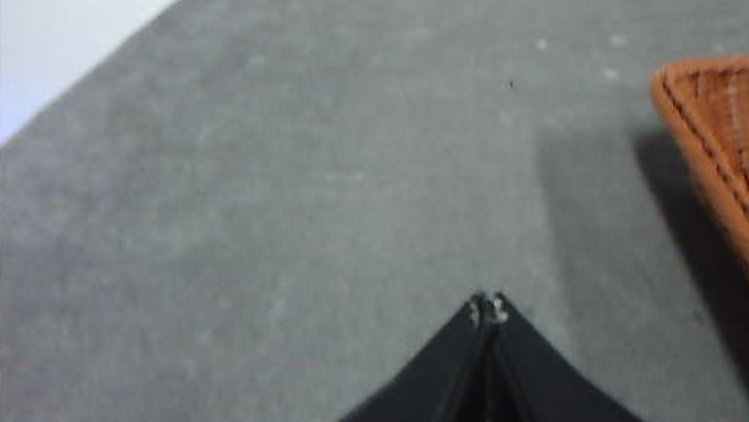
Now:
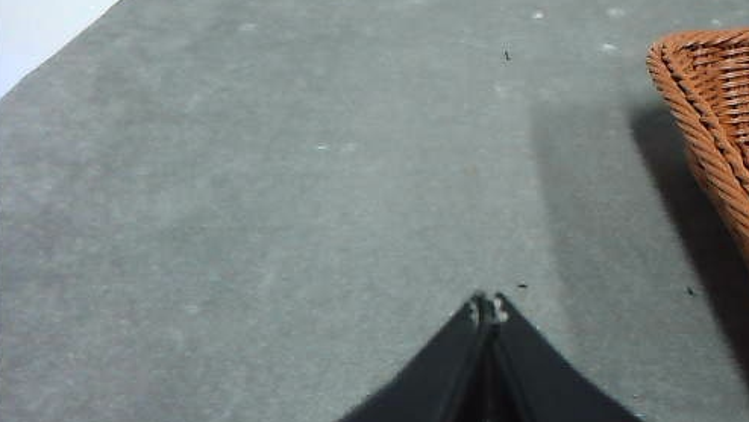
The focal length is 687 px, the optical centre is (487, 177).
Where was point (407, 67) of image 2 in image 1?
[413, 97]
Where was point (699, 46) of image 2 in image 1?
[701, 73]
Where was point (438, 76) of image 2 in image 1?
[445, 105]
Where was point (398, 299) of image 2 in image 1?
[406, 327]
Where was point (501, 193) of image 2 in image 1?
[507, 220]
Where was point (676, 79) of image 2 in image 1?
[679, 107]
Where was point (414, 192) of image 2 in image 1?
[422, 219]
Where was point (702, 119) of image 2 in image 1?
[705, 146]
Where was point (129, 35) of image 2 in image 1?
[142, 69]
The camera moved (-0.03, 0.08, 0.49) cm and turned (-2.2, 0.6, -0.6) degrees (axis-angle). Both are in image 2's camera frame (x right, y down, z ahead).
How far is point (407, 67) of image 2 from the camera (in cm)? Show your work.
In image 1: (413, 97)
Lens distortion: small
Without the rotation = (413, 97) rotated by (2.2, -0.6, 0.6) degrees = (406, 69)
Disparity in y = 69 − 67 = 2 px, too small to triangulate
Depth ≈ 49.3 cm
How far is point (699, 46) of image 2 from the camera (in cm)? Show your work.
In image 1: (701, 73)
Lens distortion: small
Without the rotation = (701, 73) rotated by (2.2, -0.6, 0.6) degrees = (696, 48)
Disparity in x = 696 − 699 = -3 px, too small to triangulate
Depth ≈ 37.0 cm
